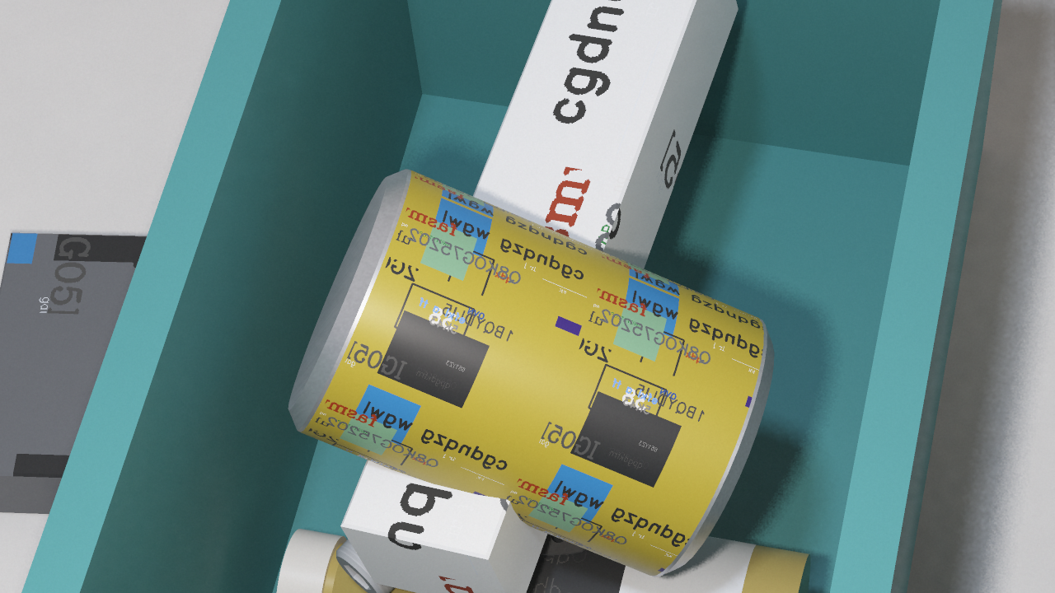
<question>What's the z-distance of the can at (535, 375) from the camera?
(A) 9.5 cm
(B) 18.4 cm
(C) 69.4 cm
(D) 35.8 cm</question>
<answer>(C) 69.4 cm</answer>
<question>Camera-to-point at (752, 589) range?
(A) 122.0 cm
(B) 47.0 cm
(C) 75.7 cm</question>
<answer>(C) 75.7 cm</answer>
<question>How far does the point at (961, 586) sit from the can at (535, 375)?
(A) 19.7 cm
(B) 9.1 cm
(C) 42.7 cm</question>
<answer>(A) 19.7 cm</answer>
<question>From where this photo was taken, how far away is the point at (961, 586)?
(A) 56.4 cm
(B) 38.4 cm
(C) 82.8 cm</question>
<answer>(C) 82.8 cm</answer>
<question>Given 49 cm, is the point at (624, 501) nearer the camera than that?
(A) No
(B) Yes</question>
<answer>(A) No</answer>
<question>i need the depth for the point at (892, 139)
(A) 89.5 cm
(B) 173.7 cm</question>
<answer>(A) 89.5 cm</answer>
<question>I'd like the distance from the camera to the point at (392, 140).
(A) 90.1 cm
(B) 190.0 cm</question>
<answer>(A) 90.1 cm</answer>
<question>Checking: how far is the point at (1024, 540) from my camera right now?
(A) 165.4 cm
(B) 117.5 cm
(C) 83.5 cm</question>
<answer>(C) 83.5 cm</answer>
